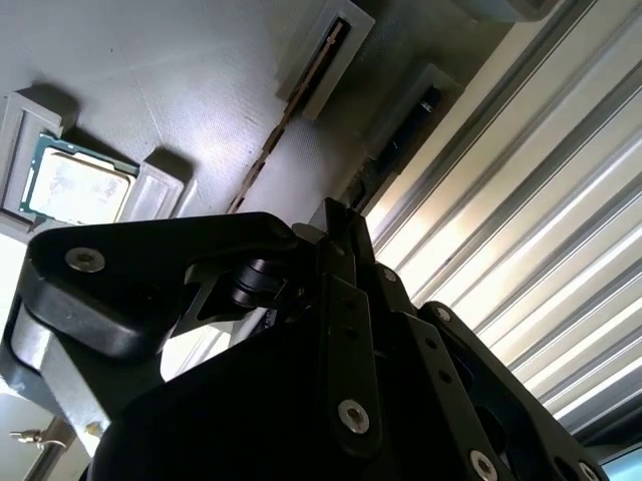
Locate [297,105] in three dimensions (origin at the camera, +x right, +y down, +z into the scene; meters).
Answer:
(-0.008, -0.050, 0.147)

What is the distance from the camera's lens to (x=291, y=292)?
10.9cm

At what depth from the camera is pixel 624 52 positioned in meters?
0.148

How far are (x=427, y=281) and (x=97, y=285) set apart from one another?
162mm

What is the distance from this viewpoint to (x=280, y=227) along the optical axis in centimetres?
11.2

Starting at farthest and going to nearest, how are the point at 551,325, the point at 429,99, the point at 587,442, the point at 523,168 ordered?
the point at 587,442 > the point at 551,325 > the point at 523,168 > the point at 429,99

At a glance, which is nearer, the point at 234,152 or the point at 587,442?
the point at 234,152

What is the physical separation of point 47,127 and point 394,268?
0.514 feet

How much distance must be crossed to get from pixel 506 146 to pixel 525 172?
0.053 feet

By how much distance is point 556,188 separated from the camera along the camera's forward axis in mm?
176

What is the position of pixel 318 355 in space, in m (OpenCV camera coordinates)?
(0.000, 0.021, 0.073)

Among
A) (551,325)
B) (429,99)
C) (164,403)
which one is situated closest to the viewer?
(164,403)

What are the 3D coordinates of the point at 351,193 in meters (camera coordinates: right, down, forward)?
(0.013, -0.019, 0.165)

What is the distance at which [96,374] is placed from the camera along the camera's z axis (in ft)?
0.220

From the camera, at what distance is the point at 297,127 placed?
0.155 meters

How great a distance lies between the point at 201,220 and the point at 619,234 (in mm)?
194

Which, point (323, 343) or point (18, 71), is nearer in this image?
point (323, 343)

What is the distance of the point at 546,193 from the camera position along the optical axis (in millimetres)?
177

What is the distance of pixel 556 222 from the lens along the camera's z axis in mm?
185

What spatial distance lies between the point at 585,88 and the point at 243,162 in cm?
13.8

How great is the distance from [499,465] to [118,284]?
0.234 feet

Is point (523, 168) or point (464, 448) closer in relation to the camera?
point (464, 448)

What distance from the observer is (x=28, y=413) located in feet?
0.867
